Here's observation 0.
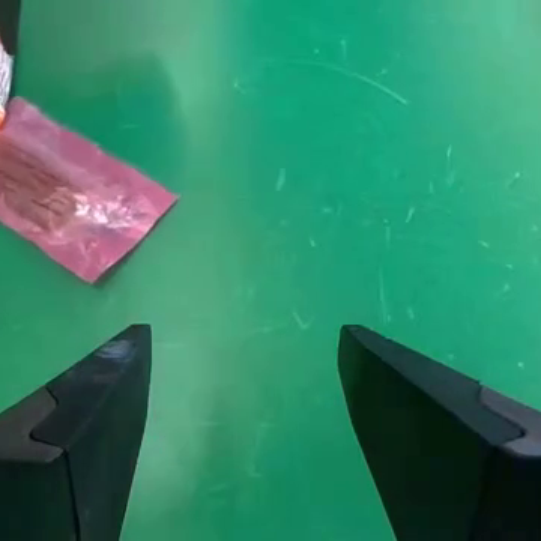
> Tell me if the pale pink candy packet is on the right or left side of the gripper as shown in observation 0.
Left
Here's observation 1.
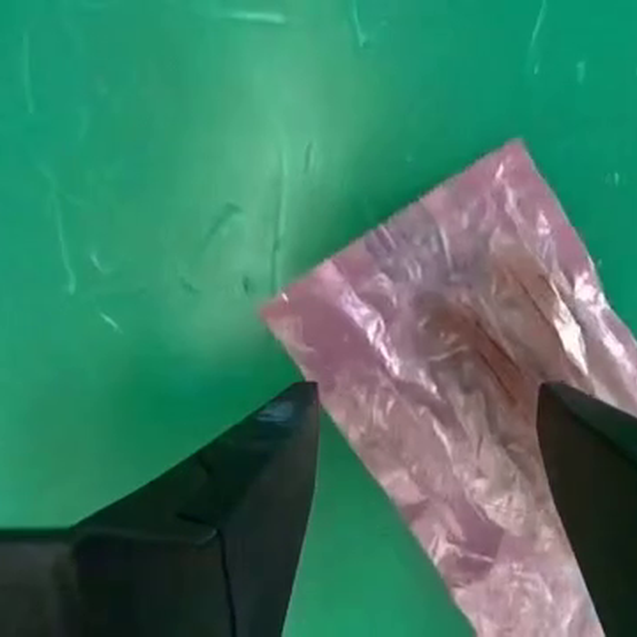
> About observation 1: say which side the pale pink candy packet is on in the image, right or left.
Right
